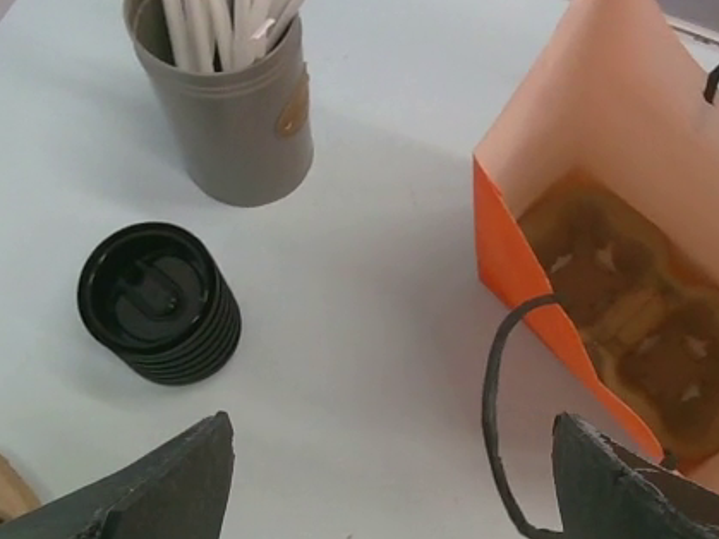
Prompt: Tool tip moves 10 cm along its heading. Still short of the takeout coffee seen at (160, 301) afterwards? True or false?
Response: true

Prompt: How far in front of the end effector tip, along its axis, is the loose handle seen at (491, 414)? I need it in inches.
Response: 8

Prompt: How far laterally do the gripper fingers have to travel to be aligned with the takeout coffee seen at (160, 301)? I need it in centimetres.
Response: 15 left

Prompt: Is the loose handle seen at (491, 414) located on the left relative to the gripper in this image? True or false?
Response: false

